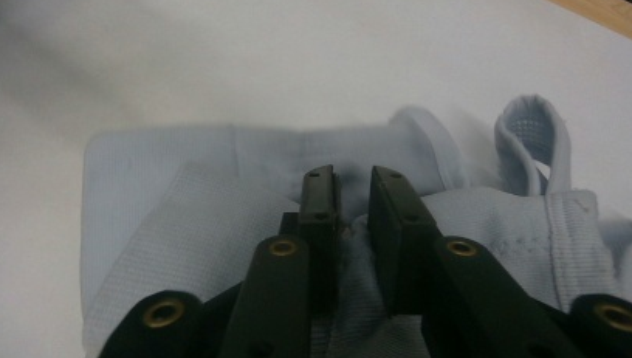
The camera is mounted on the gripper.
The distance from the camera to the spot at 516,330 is 1.9 in.
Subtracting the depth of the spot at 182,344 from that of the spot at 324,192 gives 1.7 in.
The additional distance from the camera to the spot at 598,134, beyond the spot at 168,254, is 6.2 in.
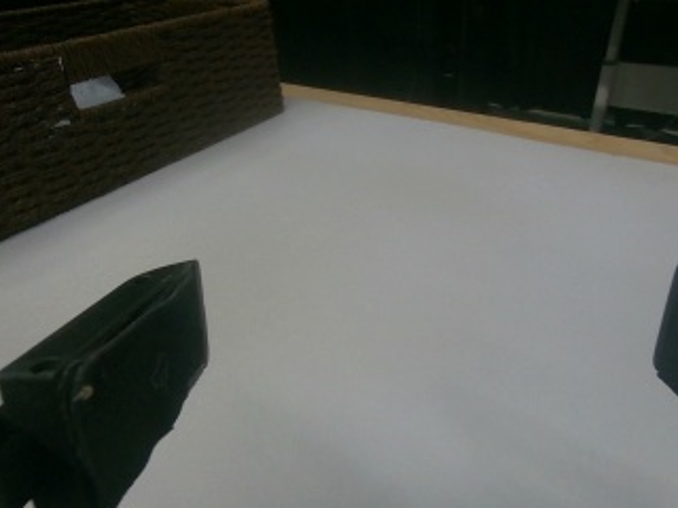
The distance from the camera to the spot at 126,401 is 2.7 in.
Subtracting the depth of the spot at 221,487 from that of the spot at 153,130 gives 9.6 in.
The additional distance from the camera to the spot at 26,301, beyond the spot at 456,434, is 4.4 in.
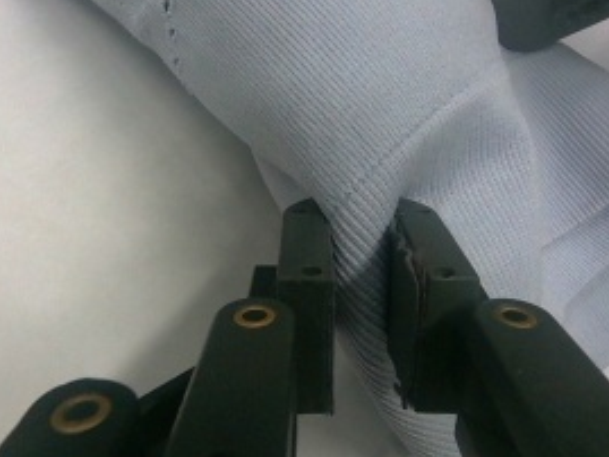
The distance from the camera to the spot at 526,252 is 4.6 in.
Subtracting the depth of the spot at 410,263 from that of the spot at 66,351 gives 1.9 in.
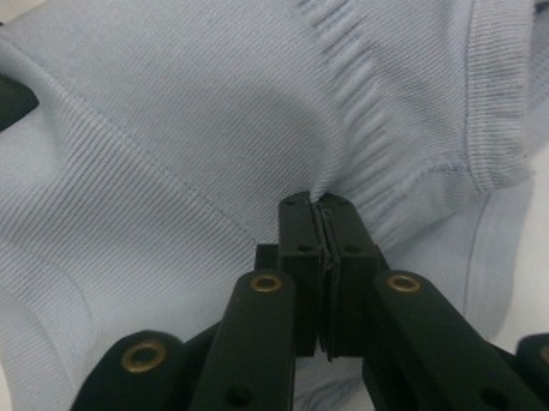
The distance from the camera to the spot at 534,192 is 6.2 in.
